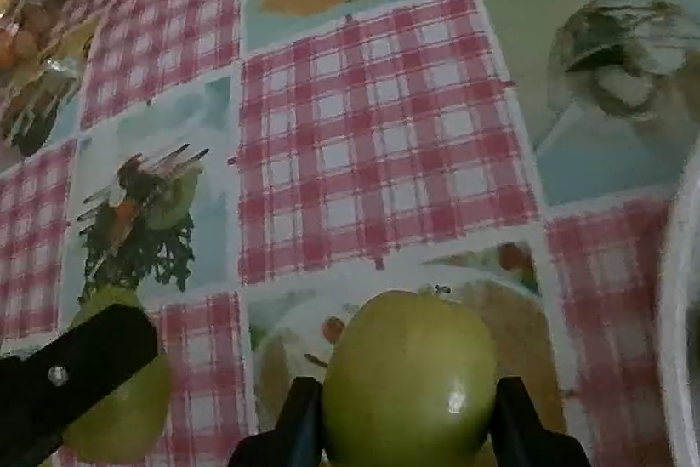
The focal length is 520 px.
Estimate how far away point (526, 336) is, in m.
0.175
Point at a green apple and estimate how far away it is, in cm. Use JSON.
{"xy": [406, 404], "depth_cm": 9.9}
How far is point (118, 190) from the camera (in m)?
0.252
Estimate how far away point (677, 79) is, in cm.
18.7
